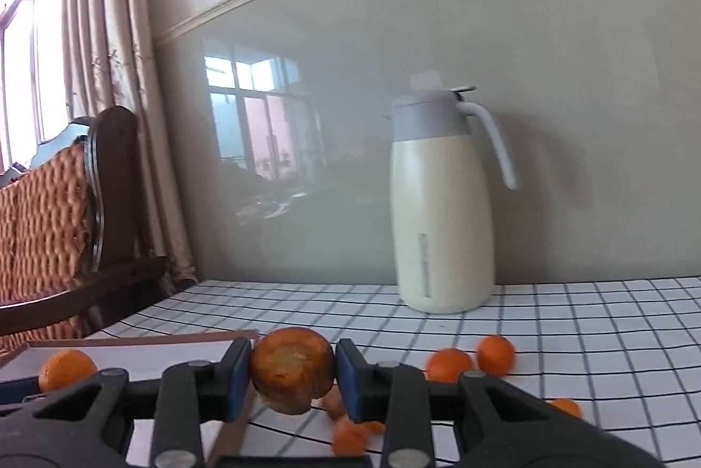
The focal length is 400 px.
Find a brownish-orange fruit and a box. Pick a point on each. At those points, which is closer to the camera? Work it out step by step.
Brownish-orange fruit: pixel (293, 366), depth ≈ 11.8 cm
Box: pixel (145, 343), depth ≈ 41.9 cm
Comparison: 11.8 < 41.9
Closer to the camera: brownish-orange fruit
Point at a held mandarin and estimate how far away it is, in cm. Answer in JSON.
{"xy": [67, 370], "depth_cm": 19.5}
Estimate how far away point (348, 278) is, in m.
0.677
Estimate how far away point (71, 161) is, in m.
0.752
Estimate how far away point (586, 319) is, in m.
0.357
